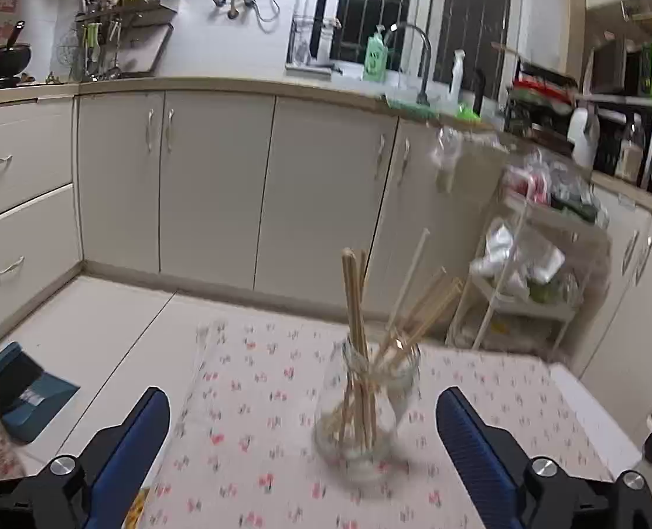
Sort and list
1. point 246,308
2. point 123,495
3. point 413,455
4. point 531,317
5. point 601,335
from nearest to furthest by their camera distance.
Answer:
point 123,495 < point 413,455 < point 601,335 < point 531,317 < point 246,308

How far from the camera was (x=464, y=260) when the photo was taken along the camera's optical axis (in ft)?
3.740

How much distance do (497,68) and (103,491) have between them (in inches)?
77.19

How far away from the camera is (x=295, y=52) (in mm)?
1429

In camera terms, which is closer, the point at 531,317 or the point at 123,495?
the point at 123,495

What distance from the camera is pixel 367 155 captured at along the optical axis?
105.3 cm

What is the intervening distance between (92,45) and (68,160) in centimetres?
67.3

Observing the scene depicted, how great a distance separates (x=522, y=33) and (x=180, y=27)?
1642 millimetres

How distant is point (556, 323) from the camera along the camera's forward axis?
105.7 cm

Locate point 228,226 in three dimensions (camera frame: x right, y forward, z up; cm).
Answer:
(-32.2, 117.2, 13.1)

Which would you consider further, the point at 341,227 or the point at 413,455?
the point at 341,227

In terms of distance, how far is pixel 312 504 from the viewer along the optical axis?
25.6cm

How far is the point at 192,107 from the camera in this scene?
3.299ft

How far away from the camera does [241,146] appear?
41.70 inches

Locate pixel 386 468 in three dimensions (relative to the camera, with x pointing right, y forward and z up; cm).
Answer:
(6.1, 30.5, -19.5)

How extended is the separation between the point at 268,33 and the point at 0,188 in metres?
1.239

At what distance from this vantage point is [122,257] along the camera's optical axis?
48.60 inches

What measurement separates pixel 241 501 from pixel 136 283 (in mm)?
1238

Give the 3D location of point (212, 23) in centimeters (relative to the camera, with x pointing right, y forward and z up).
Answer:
(-48.8, 132.8, 111.9)

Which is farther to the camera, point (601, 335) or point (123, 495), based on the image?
point (601, 335)

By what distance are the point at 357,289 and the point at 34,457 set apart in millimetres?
831

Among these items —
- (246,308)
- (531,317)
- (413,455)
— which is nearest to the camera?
(413,455)

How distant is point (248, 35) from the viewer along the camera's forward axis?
4.467 ft
